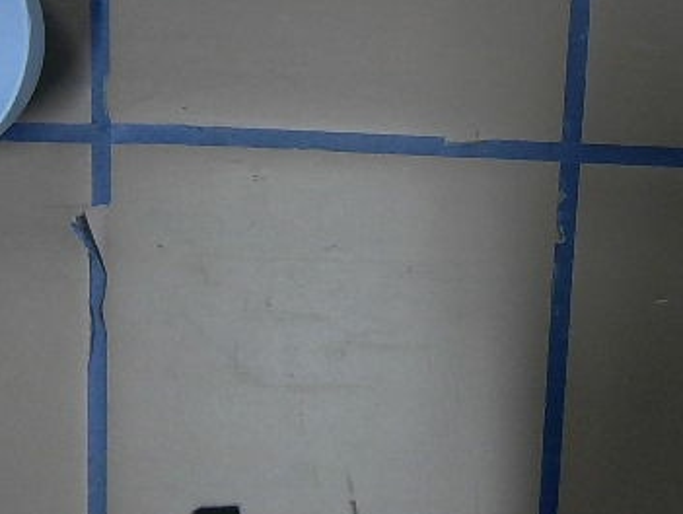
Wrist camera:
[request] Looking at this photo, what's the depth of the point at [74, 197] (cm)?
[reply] Roughly 48.6 cm from the viewpoint.
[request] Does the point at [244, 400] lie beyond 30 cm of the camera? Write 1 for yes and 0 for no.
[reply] 1
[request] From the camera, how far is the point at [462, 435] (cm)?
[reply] Roughly 47.6 cm.
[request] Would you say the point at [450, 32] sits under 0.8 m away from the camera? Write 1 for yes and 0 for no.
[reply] 1
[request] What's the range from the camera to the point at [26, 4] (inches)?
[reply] That's 16.6 in.
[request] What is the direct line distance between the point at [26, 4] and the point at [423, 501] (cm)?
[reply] About 31.4 cm.
